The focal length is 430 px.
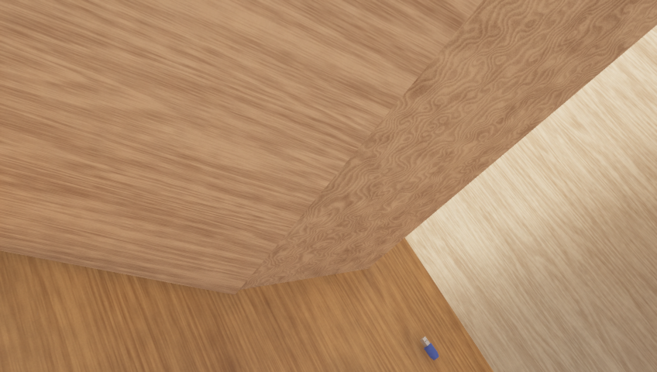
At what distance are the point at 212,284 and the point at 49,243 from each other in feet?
0.561

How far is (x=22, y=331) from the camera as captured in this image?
15.62 inches

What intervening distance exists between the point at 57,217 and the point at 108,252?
65mm

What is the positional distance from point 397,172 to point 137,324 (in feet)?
1.027

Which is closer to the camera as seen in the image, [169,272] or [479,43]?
[479,43]

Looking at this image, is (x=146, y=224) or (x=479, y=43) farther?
(x=146, y=224)

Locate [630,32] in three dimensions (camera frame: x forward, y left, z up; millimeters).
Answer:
(378, -264, 135)

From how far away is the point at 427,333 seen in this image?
656mm

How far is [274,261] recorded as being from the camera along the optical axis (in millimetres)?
504

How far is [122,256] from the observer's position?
1.465 feet

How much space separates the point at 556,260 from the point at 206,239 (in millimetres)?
685

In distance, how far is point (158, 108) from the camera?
30.9 centimetres

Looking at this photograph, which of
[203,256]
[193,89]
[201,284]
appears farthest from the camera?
[201,284]

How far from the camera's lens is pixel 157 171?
0.357 m

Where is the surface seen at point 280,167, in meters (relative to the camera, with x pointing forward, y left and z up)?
(0.363, 0.041, 0.016)

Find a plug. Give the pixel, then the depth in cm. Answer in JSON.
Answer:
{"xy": [429, 349], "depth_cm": 62.5}

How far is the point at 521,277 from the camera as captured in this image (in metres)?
0.876

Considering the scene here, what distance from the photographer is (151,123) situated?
12.55 inches
